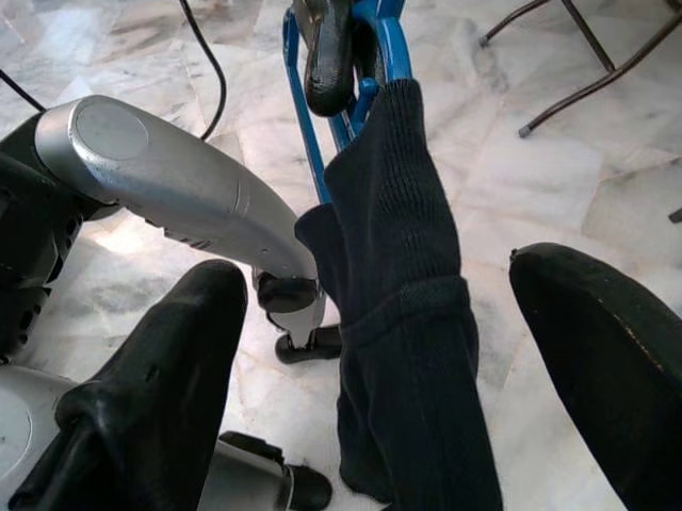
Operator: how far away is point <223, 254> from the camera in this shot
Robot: 41.8 cm
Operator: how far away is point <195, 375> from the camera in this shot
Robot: 7.1 cm
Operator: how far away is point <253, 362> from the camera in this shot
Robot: 87.5 cm
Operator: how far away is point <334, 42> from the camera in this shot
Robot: 15.8 cm
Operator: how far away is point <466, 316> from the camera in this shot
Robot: 7.5 cm
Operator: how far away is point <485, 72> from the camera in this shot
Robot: 105.2 cm
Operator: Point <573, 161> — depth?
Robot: 91.8 cm
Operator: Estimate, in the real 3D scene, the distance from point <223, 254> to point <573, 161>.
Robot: 81.6 cm
